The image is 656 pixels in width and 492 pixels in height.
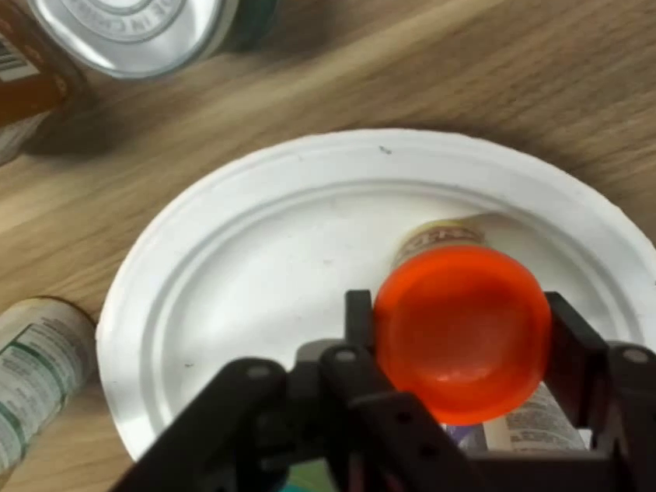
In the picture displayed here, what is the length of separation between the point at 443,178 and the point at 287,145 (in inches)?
1.93

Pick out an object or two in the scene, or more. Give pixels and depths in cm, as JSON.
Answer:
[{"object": "orange-red lid", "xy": [465, 344], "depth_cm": 15.3}]

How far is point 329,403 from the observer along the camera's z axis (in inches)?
4.50

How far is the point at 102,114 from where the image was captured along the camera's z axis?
0.201 metres

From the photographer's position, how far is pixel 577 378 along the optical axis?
132 millimetres

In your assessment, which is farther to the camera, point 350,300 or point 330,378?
point 350,300

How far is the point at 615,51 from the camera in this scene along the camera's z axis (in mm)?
171

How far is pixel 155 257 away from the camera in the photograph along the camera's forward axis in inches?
7.81

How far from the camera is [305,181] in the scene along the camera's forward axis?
17.9cm

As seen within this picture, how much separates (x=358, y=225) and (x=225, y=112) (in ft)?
0.197

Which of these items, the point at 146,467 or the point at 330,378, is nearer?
the point at 146,467

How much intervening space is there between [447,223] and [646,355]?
8.4 centimetres

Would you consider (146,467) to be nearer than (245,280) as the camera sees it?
Yes

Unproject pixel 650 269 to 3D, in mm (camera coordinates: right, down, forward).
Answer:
(102, 7, 177)

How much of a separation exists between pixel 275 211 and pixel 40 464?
7.43 inches

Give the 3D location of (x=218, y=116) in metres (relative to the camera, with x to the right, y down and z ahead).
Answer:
(-0.037, -0.044, 0.196)

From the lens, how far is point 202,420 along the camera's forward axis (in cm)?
10.2

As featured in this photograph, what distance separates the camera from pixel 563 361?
142 millimetres
